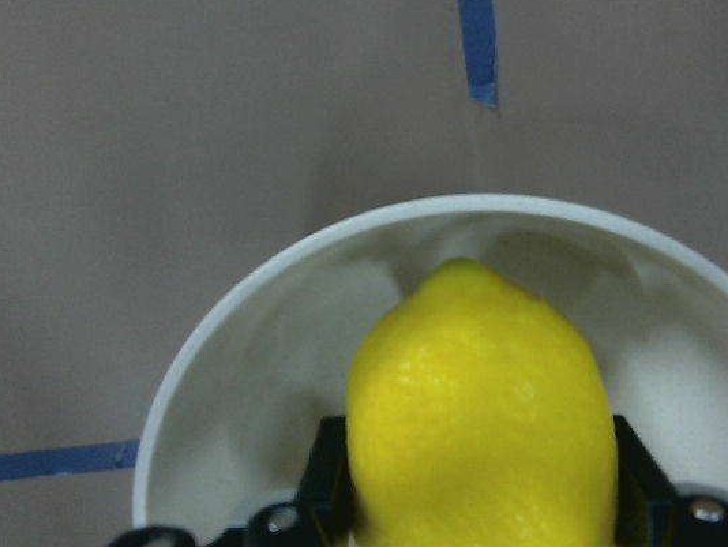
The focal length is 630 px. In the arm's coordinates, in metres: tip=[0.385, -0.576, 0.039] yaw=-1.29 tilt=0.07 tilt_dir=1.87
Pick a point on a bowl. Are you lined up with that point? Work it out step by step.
Bowl: at (258, 303)
Spot straight below the gripper: (472, 447)
Error right in the image ≈ -0.057 m
Error up in the image ≈ 0.035 m
Image right, in the arm's axes = (cos(yaw), sin(yaw)) = (cos(-1.29), sin(-1.29)) = (0.277, -0.961)
Image up, in the arm's axes = (-sin(yaw), cos(yaw)) = (0.961, 0.277)
Move = error right × image right + error up × image up = -0.057 × (0.277, -0.961) + 0.035 × (0.961, 0.277) = (0.018, 0.064) m
Target = tip + move = (0.385, -0.576) + (0.018, 0.064) = (0.403, -0.512) m
Distance to move = √(0.018² + 0.064²) = 0.066 m
Lined up (within 0.02 m)? 0.066 ≥ 0.02, so no
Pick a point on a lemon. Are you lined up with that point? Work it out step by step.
Lemon: at (477, 409)
Spot straight below the gripper: (472, 447)
Error right in the image ≈ 0.002 m
Error up in the image ≈ 0.023 m
Image right, in the arm's axes = (cos(yaw), sin(yaw)) = (cos(-1.29), sin(-1.29)) = (0.277, -0.961)
Image up, in the arm's axes = (-sin(yaw), cos(yaw)) = (0.961, 0.277)
Move = error right × image right + error up × image up = 0.002 × (0.277, -0.961) + 0.023 × (0.961, 0.277) = (0.023, 0.004) m
Target = tip + move = (0.385, -0.576) + (0.023, 0.004) = (0.408, -0.572) m
Distance to move = √(0.023² + 0.004²) = 0.023 m
Lined up (within 0.02 m)? 0.023 ≥ 0.02, so no
